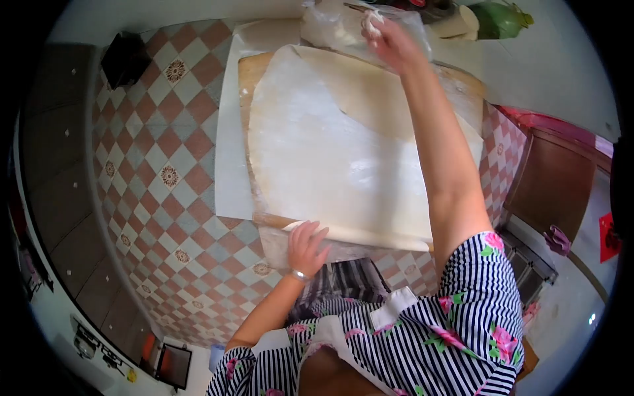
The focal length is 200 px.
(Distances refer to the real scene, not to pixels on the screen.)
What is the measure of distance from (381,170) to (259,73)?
0.381 meters

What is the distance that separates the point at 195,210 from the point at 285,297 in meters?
0.914

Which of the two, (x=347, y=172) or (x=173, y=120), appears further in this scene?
(x=173, y=120)

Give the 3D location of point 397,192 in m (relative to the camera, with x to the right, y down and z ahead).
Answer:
(0.222, 0.013, 0.536)

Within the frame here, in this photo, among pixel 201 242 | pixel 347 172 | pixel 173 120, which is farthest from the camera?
pixel 201 242

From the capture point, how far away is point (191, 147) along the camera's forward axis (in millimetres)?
928

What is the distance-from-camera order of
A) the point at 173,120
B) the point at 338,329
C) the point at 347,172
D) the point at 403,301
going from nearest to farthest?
the point at 403,301
the point at 338,329
the point at 347,172
the point at 173,120

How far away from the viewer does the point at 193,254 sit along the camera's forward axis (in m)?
1.165

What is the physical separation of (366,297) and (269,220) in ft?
1.147

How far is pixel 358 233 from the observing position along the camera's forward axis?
0.568m

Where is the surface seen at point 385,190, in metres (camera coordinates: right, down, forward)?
(0.185, 0.009, 0.532)

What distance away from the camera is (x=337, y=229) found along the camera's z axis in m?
0.557

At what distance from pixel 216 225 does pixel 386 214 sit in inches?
38.82

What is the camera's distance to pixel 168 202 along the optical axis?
100.7 centimetres

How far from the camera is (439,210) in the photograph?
26.8 centimetres

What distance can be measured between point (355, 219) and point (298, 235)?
0.175 meters

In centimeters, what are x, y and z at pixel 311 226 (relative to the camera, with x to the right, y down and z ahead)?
(-1.5, 9.1, 46.6)

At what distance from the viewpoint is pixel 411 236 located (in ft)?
1.891

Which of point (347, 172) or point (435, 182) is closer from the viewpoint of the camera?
point (435, 182)

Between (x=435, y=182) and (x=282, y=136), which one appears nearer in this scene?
(x=435, y=182)

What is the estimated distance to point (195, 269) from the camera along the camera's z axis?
1.223m

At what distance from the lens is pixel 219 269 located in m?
1.241

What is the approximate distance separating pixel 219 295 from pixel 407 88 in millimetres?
1742
